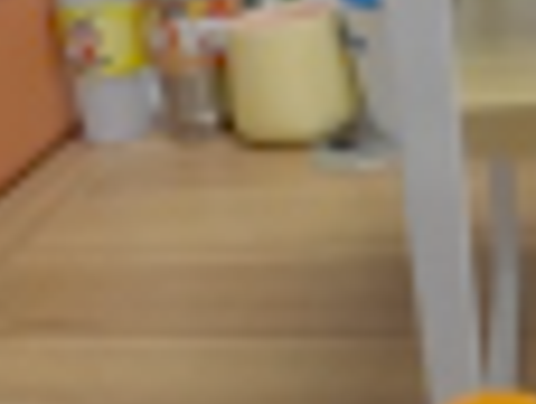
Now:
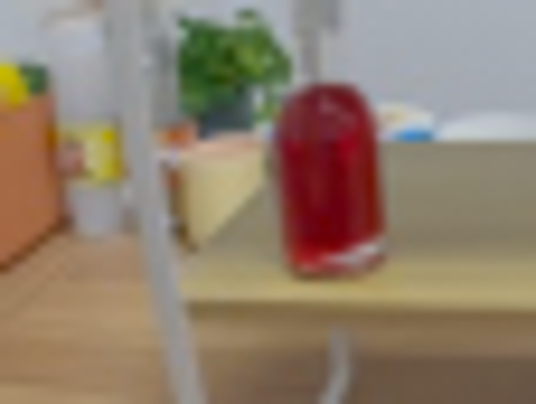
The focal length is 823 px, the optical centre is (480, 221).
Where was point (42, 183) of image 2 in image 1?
[46, 79]
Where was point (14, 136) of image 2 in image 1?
[8, 22]
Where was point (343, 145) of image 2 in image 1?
out of view
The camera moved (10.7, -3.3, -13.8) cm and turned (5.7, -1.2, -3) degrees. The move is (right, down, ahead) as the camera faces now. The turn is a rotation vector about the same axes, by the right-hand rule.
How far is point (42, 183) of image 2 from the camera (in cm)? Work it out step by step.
Match in image 1: (46, 79)
Lens distortion: too large to triangulate
Depth by eye ≈ 74.1 cm
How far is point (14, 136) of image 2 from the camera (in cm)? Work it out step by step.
Match in image 1: (8, 22)
Lens distortion: too large to triangulate
Depth by eye ≈ 68.0 cm
